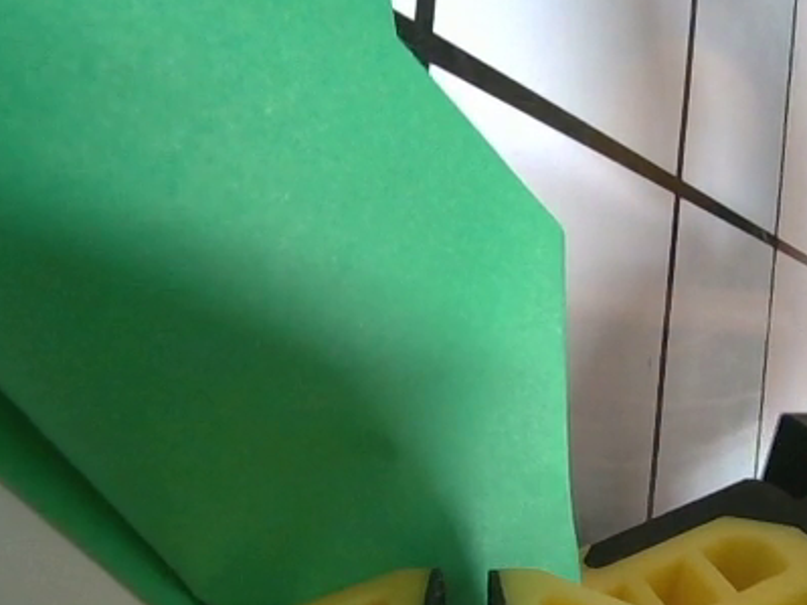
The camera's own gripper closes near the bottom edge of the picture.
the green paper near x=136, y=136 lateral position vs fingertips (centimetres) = left 2.6
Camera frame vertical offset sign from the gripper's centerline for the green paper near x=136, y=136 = up
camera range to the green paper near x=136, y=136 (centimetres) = 6.3
